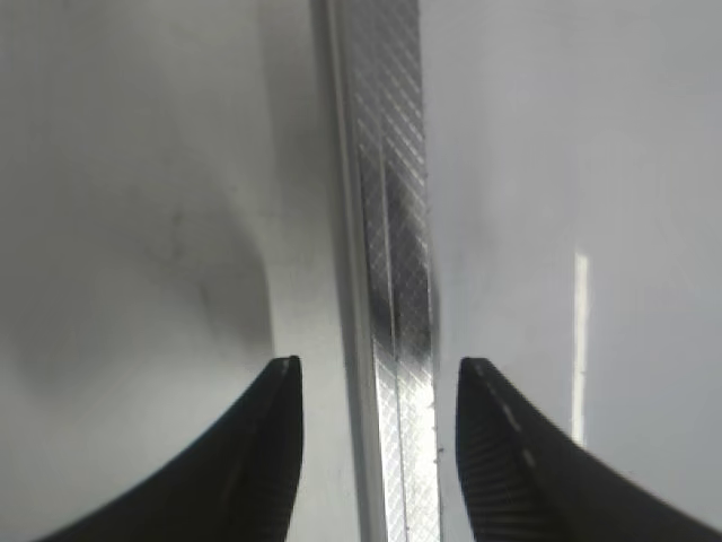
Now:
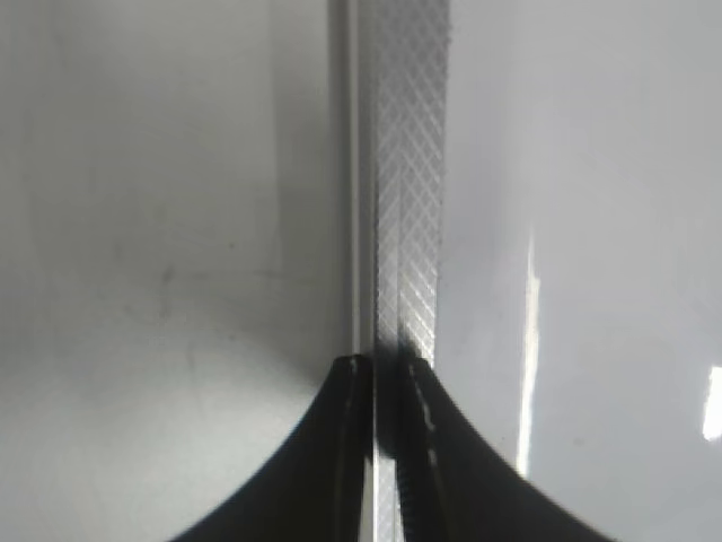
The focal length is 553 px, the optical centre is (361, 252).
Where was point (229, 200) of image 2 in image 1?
[228, 145]
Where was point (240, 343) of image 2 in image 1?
[248, 279]
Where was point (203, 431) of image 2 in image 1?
[220, 362]
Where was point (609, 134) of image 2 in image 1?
[590, 67]
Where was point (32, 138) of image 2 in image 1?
[51, 93]
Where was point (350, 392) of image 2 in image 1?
on the gripper
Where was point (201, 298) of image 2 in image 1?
[209, 237]
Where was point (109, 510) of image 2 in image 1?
[140, 433]
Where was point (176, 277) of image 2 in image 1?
[185, 217]
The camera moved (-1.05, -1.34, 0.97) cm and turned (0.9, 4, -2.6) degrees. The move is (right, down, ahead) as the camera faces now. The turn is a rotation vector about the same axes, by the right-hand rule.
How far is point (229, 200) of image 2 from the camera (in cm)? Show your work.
Match in image 1: (228, 145)
Lens distortion: small
Without the rotation = (228, 145) rotated by (-0.9, -4, 2.6) degrees = (192, 145)
Parallax in y = 145 - 200 = -55 px
Pixels from centre = 145 - 252 = -107 px
Depth = (focal length · move down - pixels from centre · move ahead) / parallax = (553 · (-1.34) - (-107) · 0.97) / (-55) = (-741.02 - (-103.79)) / (-55) = -637.23 / (-55) = 11.6 cm
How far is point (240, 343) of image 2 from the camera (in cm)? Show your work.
Match in image 1: (248, 279)
Lens distortion: small
Without the rotation = (248, 279) rotated by (-0.9, -4, 2.6) degrees = (206, 282)
Parallax in y = 282 - 343 = -61 px
Pixels from centre = 282 - 252 = 30 px
Depth = (focal length · move down - pixels from centre · move ahead) / parallax = (553 · (-1.34) - 30 · 0.97) / (-61) = (-741.02 - 29.1) / (-61) = -770.12 / (-61) = 12.6 cm
